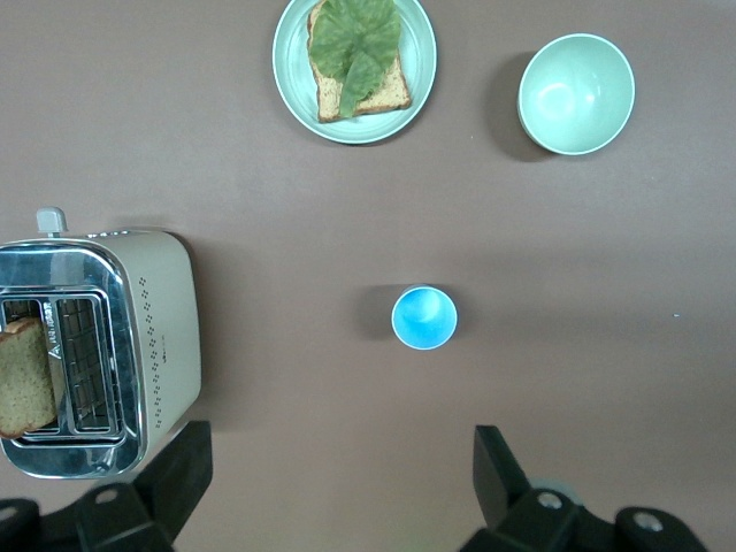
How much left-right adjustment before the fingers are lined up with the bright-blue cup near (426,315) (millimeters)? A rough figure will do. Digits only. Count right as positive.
83
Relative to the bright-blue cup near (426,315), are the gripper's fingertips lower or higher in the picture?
lower
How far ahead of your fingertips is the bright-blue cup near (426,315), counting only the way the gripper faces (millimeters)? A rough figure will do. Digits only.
437
